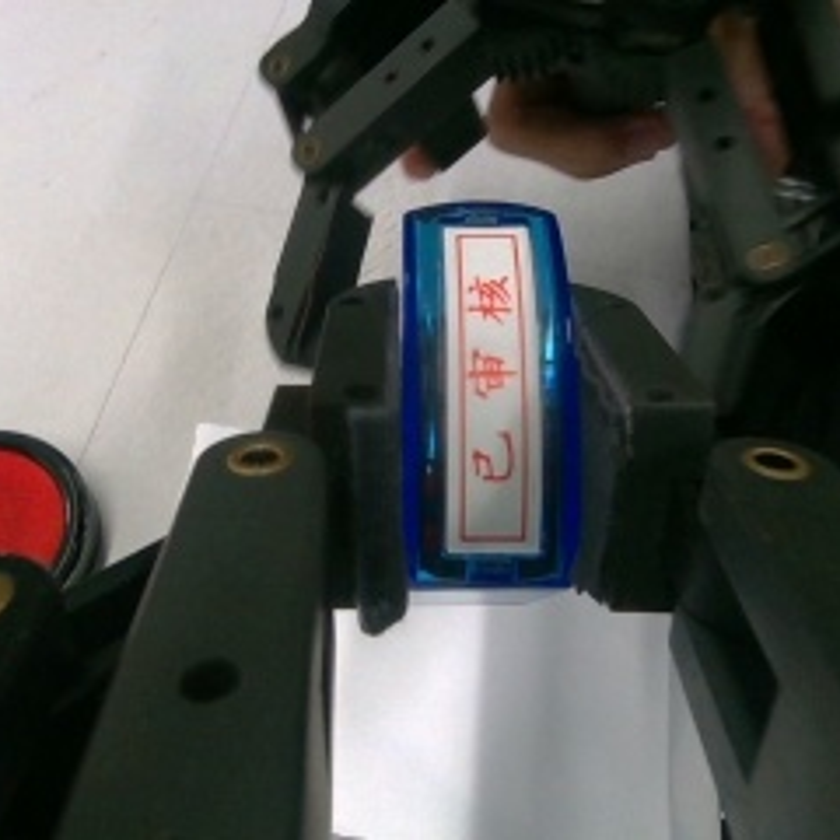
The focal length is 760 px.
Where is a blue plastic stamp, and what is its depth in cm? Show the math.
Location: (488, 306)
Edges: (491, 204), (491, 586)
Span in pixels = 586 − 204 = 382 px
Physical span ≈ 5.6 cm
Distance from the camera = focal length × physical span / span in pixels = 760 × 5.6 / 382 = 11.1 cm
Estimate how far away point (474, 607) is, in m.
0.222
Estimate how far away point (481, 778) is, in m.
0.194
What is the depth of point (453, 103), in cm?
16.5
